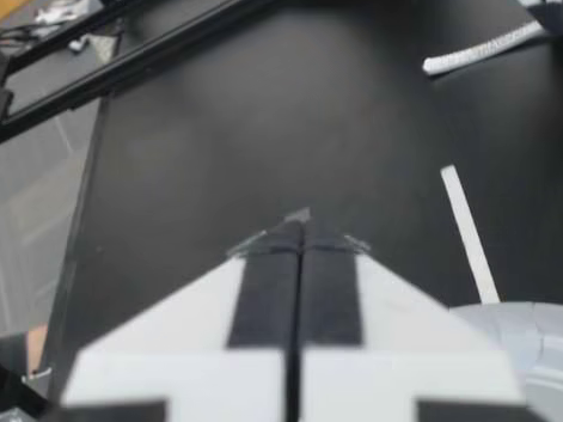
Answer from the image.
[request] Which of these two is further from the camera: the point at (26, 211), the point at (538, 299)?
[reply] That's the point at (26, 211).
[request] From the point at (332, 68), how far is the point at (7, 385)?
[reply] Just about 35.2 centimeters.
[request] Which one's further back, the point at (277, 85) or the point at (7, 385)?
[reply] The more distant is the point at (277, 85).
